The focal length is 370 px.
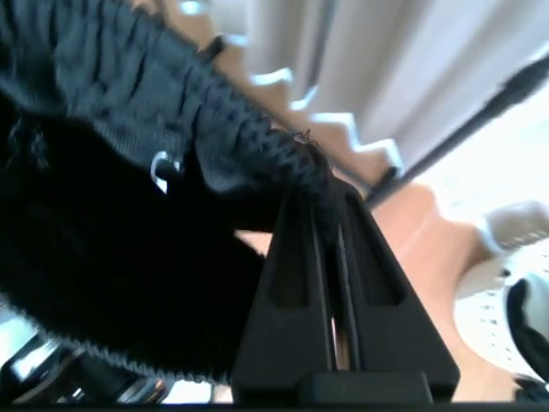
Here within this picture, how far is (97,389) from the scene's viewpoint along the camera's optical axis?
2.966 feet

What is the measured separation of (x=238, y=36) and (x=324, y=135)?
1.510 feet

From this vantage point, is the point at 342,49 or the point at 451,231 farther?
the point at 451,231

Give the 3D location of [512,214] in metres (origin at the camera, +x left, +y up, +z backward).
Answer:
(-0.698, -0.025, -1.049)

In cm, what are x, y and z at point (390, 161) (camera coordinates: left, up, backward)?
(-40.3, 15.1, -126.8)

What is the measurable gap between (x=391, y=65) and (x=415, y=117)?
0.25m

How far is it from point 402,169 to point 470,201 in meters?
0.24

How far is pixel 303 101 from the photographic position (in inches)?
50.22

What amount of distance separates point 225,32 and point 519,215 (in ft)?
3.68

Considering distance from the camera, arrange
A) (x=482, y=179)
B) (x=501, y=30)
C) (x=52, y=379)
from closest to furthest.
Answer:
(x=501, y=30) → (x=52, y=379) → (x=482, y=179)

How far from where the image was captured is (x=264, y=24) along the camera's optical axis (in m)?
1.08

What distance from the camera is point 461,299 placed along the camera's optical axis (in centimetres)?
108.9

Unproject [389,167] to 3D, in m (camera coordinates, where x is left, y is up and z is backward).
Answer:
(-0.397, 0.131, -1.264)

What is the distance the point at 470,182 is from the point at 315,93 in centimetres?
53.9

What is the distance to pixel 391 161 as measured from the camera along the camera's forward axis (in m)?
1.27

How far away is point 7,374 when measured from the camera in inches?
34.51

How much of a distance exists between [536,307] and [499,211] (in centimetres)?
36.1

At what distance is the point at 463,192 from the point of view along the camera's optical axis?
43.79 inches

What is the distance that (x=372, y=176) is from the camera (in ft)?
4.15

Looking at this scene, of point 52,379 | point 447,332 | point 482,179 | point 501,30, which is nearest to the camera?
point 501,30

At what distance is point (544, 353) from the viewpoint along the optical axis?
93.7 cm

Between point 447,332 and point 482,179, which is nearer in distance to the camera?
point 482,179

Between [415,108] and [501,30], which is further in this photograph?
[415,108]
